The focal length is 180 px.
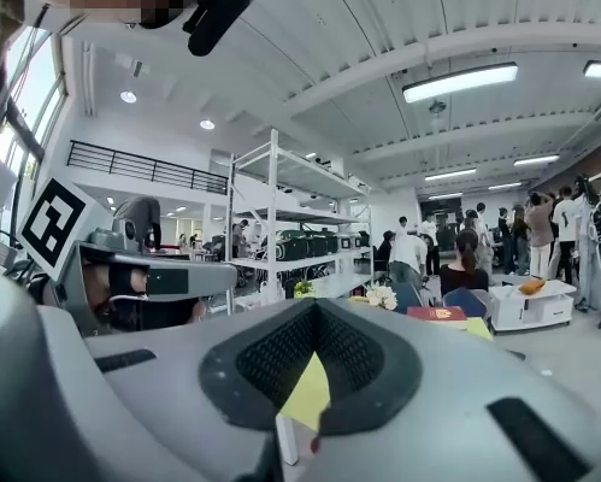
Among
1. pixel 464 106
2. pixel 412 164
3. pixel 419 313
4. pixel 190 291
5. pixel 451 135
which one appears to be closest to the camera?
pixel 190 291

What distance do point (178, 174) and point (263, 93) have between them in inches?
236.76

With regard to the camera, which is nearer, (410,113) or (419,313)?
(419,313)

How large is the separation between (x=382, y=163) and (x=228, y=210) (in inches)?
149.48

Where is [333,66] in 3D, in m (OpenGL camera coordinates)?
(0.312, 1.779, -1.336)

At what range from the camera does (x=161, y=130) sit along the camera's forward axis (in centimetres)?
492.4

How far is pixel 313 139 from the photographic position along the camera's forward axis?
243.8 cm

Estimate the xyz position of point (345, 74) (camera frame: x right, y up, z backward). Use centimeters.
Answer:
(43.5, 167.9, -133.8)

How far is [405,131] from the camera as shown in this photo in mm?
2427

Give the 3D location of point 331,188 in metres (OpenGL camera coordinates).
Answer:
(0.409, 0.682, -2.275)

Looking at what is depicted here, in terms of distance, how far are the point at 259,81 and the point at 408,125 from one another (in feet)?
7.726

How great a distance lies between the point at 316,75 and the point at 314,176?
115.7 centimetres

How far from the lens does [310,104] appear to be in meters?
1.716

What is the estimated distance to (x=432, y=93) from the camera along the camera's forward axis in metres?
1.119

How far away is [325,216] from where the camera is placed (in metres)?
1.714

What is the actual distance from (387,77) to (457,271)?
2076 millimetres

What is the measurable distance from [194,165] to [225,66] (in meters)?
6.062

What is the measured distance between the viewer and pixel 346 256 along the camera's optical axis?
78.75 inches

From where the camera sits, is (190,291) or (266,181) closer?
(190,291)

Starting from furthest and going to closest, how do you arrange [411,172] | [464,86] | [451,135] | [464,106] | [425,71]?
1. [411,172]
2. [451,135]
3. [464,106]
4. [425,71]
5. [464,86]

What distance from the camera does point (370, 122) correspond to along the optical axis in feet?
7.497

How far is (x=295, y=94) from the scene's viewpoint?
1795 mm

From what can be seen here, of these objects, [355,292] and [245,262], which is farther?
[355,292]
